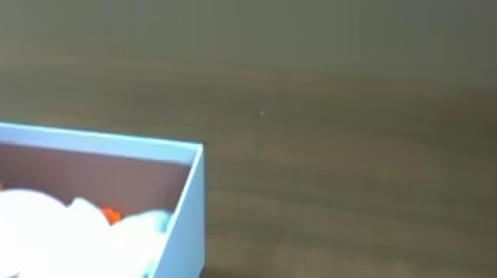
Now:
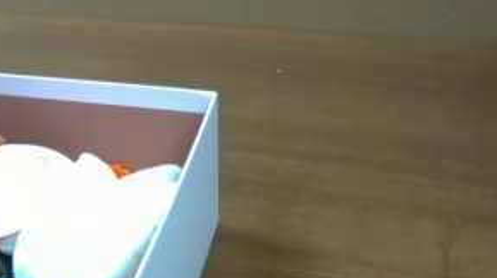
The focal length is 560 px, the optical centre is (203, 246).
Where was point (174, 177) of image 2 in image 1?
[163, 227]
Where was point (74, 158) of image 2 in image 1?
[68, 203]
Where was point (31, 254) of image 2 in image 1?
out of view
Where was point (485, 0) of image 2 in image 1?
[457, 48]
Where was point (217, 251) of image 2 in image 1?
out of view
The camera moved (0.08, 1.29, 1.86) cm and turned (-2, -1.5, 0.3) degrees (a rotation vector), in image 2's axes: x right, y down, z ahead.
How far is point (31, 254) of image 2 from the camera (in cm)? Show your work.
Match in image 1: out of view, so can't triangulate
Estimated depth ≈ 25.3 cm
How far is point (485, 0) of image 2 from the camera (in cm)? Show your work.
Match in image 1: (457, 48)
Lens distortion: small
Without the rotation = (457, 48) rotated by (2, 1.5, -0.3) degrees = (477, 22)
Parallax in y = 22 - 0 = 22 px
Pixels from centre = 22 - 246 = -224 px
Depth = (focal length × move down - pixels from centre × move ahead) / parallax = (560 × 1.29 - (-224) × 1.86) / 22 = (722.4 - (-416.64)) / 22 = 1139.04 / 22 = 51.8 cm
